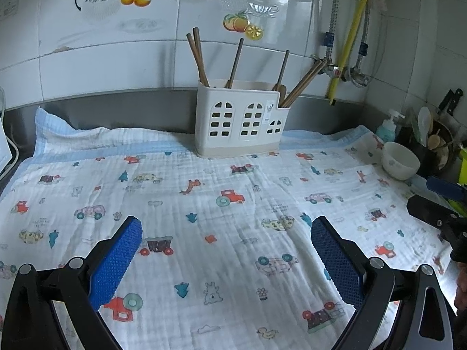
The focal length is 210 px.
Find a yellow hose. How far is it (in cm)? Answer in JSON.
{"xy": [346, 52], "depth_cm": 47.4}
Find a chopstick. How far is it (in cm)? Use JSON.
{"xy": [322, 63], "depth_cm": 32.1}
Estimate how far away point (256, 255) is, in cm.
23.9
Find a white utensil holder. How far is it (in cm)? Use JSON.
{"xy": [242, 120], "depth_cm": 39.0}
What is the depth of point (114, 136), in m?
0.397
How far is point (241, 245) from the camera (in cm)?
25.1
